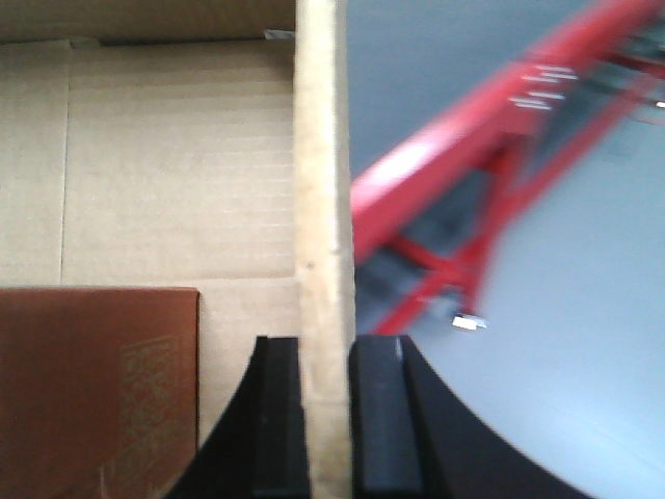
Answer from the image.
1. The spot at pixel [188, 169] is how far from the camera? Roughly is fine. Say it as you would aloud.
twenty-seven centimetres
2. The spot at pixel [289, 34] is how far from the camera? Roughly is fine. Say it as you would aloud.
twenty-eight centimetres
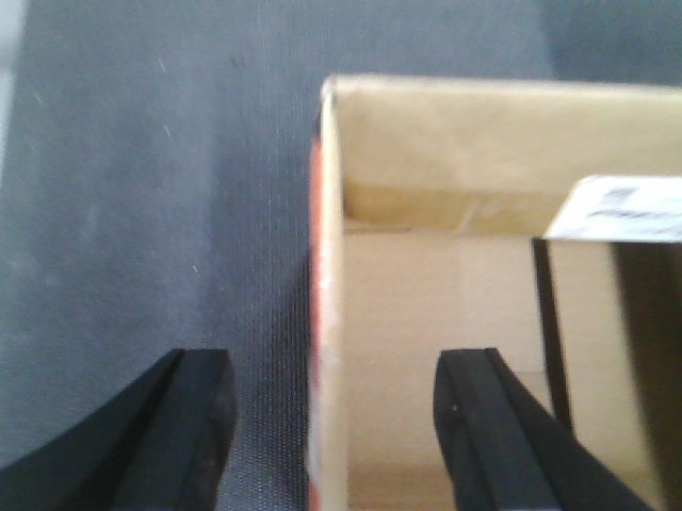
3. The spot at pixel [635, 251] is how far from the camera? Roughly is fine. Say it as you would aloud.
twenty-eight centimetres
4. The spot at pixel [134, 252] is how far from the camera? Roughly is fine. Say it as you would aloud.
twenty-nine centimetres
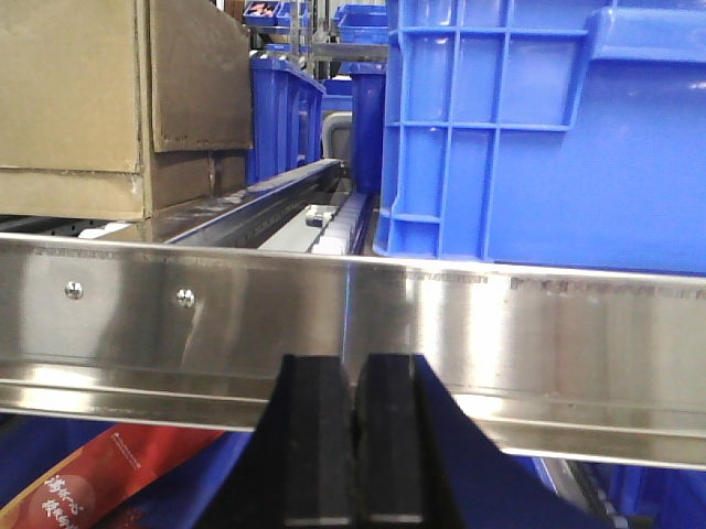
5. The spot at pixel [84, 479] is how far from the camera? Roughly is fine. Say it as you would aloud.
seventy-three centimetres
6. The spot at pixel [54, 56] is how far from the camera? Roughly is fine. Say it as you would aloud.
forty-one centimetres
